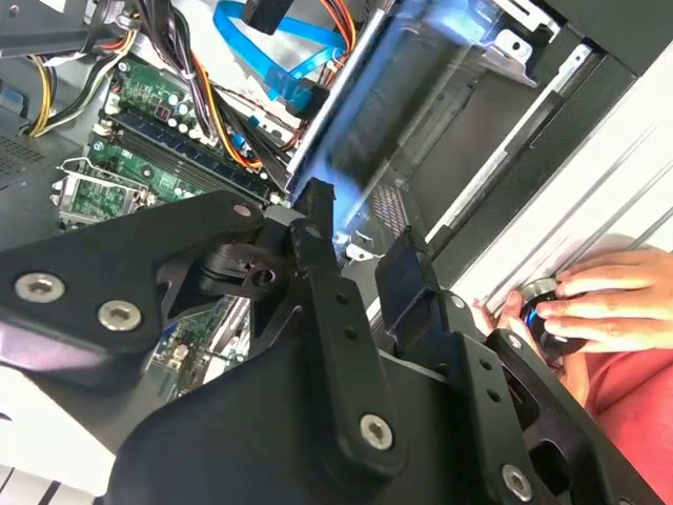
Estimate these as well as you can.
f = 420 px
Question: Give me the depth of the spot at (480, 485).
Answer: about 6.4 centimetres

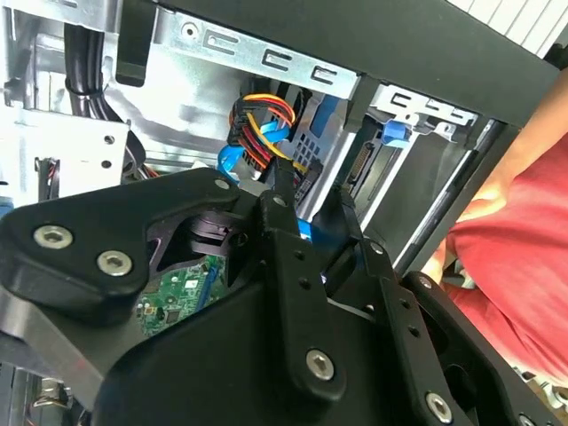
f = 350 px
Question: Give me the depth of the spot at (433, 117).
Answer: about 20.5 centimetres

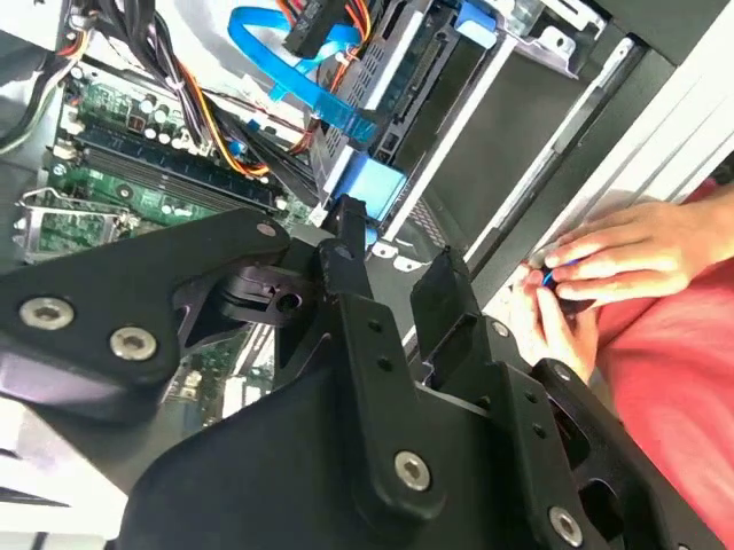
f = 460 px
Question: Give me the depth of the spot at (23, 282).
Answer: about 6.4 centimetres

